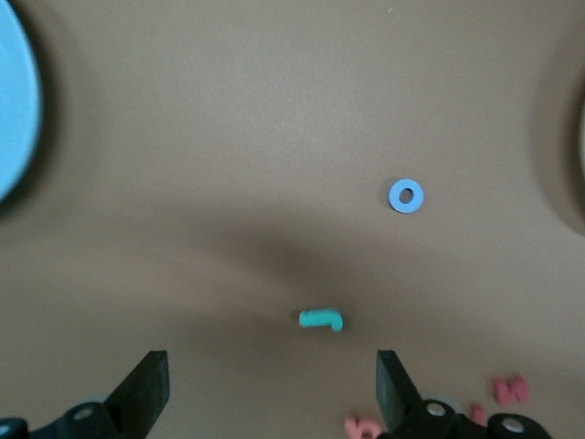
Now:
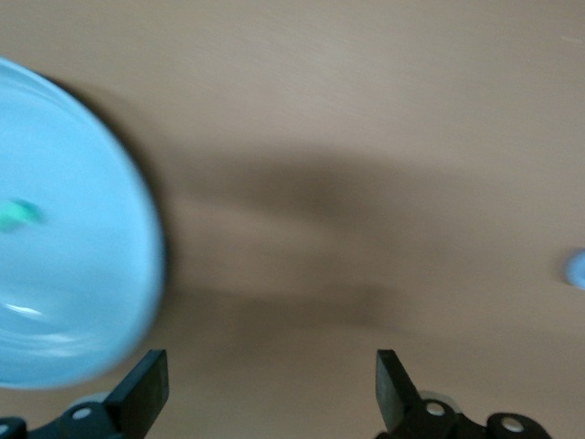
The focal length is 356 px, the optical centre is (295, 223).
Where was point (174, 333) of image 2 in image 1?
[48, 215]
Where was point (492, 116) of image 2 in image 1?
[334, 58]
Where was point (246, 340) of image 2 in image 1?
[114, 230]
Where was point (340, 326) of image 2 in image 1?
[199, 226]
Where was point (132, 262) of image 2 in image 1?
[16, 133]
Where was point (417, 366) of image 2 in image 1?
[264, 272]
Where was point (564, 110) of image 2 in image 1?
[387, 63]
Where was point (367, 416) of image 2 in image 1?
[217, 319]
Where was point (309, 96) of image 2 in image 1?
[191, 18]
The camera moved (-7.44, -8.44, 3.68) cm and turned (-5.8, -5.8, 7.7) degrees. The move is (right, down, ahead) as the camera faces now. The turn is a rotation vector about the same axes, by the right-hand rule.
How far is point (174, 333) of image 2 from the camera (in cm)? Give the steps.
In image 1: (48, 215)
Lens distortion: small
With the camera's turn undone = (48, 215) rotated by (5.8, 5.8, -7.7) degrees = (96, 209)
Disparity in y = 209 − 333 = -124 px
Pixels from centre = 209 − 223 = -14 px
Depth = (focal length × move down − pixels from centre × move ahead) ÷ disparity = (356 × (-8.44) − (-14) × 3.68) ÷ (-124) = (-3004.64 − (-51.52)) ÷ (-124) = -2953.12 ÷ (-124) = 23.8 cm
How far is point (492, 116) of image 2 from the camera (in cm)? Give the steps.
In image 1: (334, 58)
Lens distortion: small
With the camera's turn undone = (334, 58) rotated by (5.8, 5.8, -7.7) degrees = (347, 3)
Disparity in x = 347 − 492 = -145 px
Pixels from centre = 347 − 295 = 52 px
Depth = (focal length × move right − pixels from centre × move ahead) ÷ disparity = (356 × (-7.44) − 52 × 3.68) ÷ (-145) = (-2648.64 − 191.36) ÷ (-145) = -2840 ÷ (-145) = 19.6 cm
